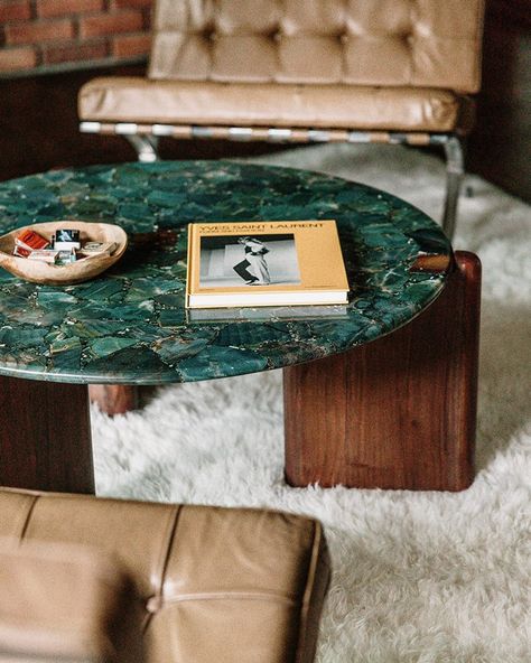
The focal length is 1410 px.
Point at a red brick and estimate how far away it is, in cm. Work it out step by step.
Location: (38, 31)
Edges: (6, 35), (73, 28)
Size in pixels = sqrt((73 - 6)^2 + (35 - 28)^2) = 67 px
Actual size: about 17.3 cm
Distance from the camera = focal length * actual size / size in pixels = 1410 * 17.3 / 67 = 364.1 cm
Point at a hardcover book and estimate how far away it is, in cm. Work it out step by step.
Location: (264, 264)
Edges: (188, 264), (343, 263)
Size in pixels = sqrt((343 - 188)^2 + (264 - 263)^2) = 155 px
Actual size: about 23.7 cm
Distance from the camera = focal length * actual size / size in pixels = 1410 * 23.7 / 155 = 215.6 cm
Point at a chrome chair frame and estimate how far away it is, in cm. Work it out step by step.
Location: (295, 134)
Edges: (80, 124), (463, 165)
Size in pixels = sqrt((463 - 80)^2 + (165 - 124)^2) = 385 px
Actual size: about 82.8 cm
Distance from the camera = focal length * actual size / size in pixels = 1410 * 82.8 / 385 = 303.2 cm
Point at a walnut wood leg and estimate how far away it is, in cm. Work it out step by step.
Location: (392, 402)
Edges: (294, 485), (480, 290)
Size in pixels = sqrt((480 - 294)^2 + (485 - 290)^2) = 269 px
Actual size: about 44.6 cm
Distance from the camera = focal length * actual size / size in pixels = 1410 * 44.6 / 269 = 233.8 cm
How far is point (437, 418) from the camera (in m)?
2.349
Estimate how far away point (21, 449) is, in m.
2.191
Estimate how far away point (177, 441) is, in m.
2.515
